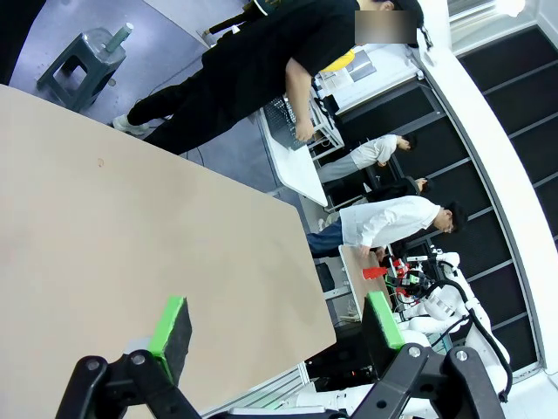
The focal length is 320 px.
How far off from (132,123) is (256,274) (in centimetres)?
122.7

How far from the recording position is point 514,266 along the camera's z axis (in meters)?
3.017

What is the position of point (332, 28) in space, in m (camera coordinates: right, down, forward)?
(0.186, -0.634, 0.942)

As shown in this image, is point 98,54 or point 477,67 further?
point 477,67

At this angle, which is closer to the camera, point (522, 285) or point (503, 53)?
point (522, 285)

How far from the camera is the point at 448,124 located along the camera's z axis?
365.4 cm

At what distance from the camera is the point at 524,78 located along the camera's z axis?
306.7cm

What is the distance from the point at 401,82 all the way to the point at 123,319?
4.513m

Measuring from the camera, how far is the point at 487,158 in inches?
128.59

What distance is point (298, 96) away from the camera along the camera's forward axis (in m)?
1.067

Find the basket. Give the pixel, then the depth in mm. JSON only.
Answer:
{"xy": [281, 120], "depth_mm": 1551}

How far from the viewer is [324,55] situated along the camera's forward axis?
0.992 meters

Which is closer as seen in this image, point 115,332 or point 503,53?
point 115,332

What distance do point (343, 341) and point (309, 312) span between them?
1206mm

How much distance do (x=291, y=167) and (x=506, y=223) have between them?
306.8 centimetres

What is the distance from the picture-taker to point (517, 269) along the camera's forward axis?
298.0 cm

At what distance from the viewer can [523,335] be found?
9.122ft

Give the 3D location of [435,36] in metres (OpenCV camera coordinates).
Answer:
(2.065, -2.332, 3.330)
